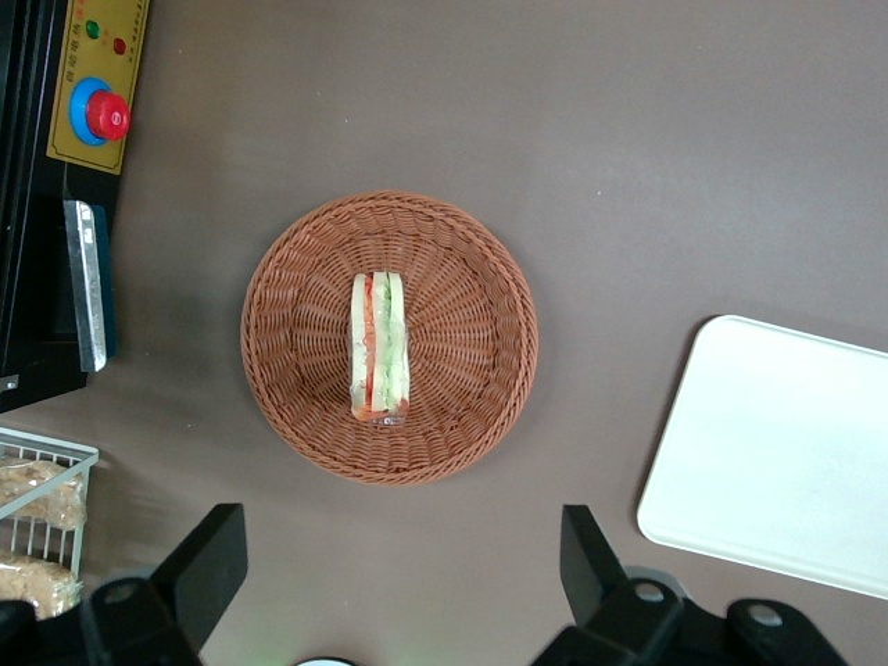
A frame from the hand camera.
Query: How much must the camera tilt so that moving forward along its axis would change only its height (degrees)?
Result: about 10°
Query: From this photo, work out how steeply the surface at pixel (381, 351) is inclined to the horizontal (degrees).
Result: about 40°
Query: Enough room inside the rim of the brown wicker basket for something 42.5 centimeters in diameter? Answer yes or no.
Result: no
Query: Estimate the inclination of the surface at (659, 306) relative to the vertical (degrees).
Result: about 90°
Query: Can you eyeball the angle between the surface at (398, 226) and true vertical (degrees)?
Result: about 50°
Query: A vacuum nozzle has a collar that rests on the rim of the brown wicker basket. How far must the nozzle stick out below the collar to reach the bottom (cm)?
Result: about 4.2 centimeters
